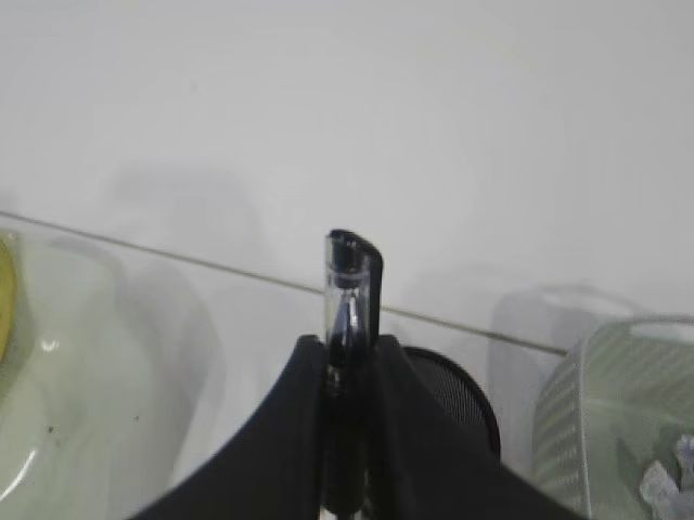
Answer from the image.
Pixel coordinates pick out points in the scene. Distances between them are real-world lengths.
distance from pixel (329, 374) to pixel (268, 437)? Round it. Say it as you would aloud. Three centimetres.
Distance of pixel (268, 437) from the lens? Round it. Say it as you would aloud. Eight centimetres.
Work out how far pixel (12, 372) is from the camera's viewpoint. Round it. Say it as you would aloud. Thirty-four centimetres.
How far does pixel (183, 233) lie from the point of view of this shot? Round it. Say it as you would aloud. Forty centimetres.
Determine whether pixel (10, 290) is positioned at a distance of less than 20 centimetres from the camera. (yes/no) No.
